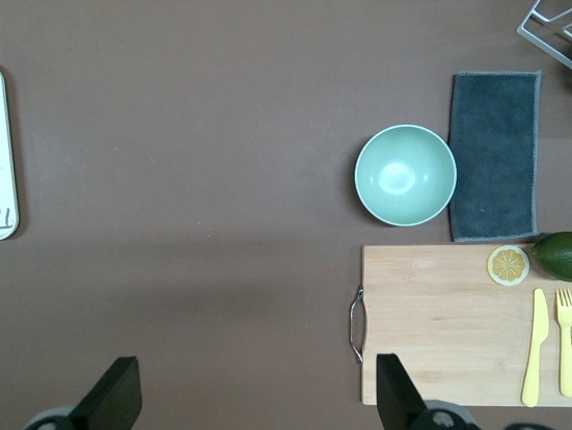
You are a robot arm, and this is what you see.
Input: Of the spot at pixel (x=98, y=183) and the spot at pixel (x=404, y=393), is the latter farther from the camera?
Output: Nope
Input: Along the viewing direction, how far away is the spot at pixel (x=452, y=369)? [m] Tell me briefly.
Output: The distance from the camera to the spot at pixel (x=452, y=369) is 0.582m.
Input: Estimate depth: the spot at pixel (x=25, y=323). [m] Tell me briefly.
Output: The depth of the spot at pixel (x=25, y=323) is 0.610m.
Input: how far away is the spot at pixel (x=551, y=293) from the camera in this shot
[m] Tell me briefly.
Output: Measured from the camera, the spot at pixel (x=551, y=293) is 0.573m away.
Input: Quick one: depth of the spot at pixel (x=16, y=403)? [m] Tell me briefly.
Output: The spot at pixel (x=16, y=403) is at a depth of 0.617m.
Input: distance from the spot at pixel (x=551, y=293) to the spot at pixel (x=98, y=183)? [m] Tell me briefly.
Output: The distance from the spot at pixel (x=551, y=293) to the spot at pixel (x=98, y=183) is 0.681m.
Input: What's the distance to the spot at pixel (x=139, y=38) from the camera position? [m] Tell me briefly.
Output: The camera is separated from the spot at pixel (x=139, y=38) by 0.581m.
